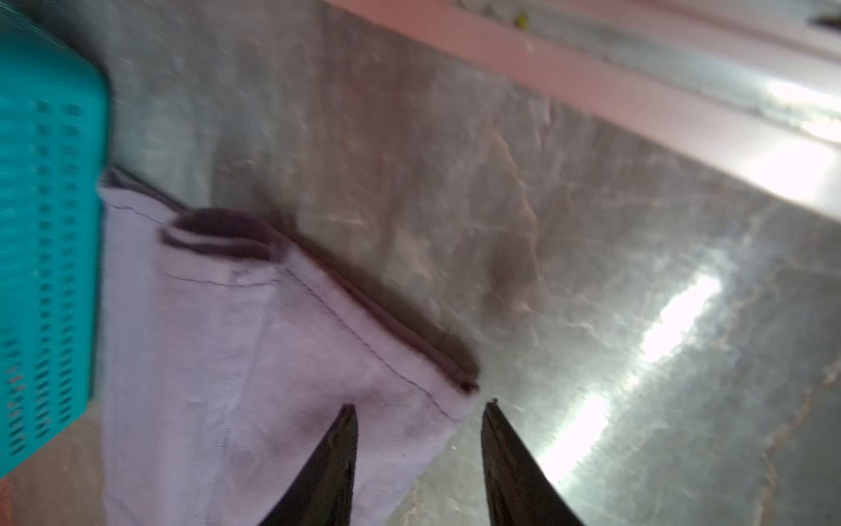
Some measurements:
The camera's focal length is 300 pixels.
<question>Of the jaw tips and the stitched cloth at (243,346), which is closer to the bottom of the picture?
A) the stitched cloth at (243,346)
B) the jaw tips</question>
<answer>B</answer>
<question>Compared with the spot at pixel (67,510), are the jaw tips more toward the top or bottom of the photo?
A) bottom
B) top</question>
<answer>B</answer>
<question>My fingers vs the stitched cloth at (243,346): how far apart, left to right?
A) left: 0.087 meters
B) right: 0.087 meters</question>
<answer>A</answer>
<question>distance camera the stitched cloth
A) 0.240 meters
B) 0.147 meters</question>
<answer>B</answer>
